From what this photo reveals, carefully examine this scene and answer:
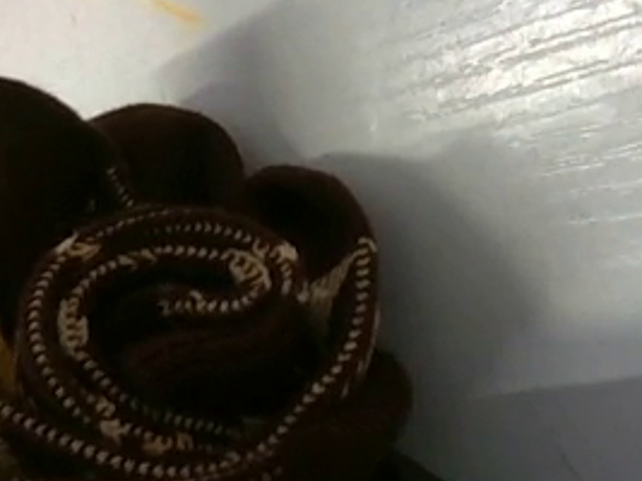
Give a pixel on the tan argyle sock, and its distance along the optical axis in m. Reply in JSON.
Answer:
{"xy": [133, 395], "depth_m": 0.107}

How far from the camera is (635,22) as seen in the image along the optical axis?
0.354 feet

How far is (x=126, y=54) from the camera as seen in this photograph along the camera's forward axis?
173 mm

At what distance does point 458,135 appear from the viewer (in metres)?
0.127

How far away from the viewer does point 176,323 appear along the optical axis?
0.376ft

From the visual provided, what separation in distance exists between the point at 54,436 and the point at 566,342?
0.210 ft

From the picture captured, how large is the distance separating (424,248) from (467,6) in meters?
0.032

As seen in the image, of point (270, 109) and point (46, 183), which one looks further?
point (270, 109)

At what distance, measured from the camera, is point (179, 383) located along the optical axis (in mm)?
109

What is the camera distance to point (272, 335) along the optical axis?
0.113 m

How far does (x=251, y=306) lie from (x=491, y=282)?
0.033 meters

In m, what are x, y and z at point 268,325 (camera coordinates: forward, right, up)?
(0.113, -0.006, -0.010)

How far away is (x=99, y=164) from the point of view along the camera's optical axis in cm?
13.2

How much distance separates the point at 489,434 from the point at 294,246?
0.123 ft

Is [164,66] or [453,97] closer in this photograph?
[453,97]

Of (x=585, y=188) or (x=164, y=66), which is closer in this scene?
(x=585, y=188)

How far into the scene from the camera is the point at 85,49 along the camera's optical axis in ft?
0.596

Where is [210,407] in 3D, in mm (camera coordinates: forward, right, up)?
(111, -13, -20)
